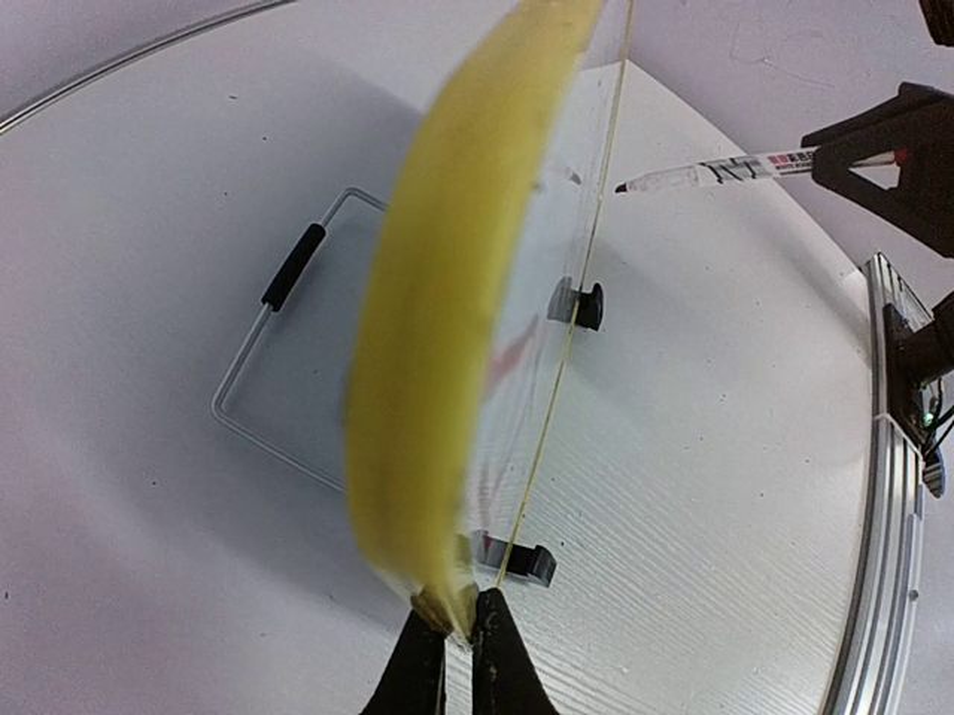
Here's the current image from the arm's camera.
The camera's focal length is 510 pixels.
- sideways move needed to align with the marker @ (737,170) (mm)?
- 103mm to the right, roughly.
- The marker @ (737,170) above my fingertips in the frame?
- Yes.
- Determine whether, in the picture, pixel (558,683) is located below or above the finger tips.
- In the picture, pixel (558,683) is below the finger tips.
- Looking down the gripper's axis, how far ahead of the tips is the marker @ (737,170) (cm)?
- 12cm more.
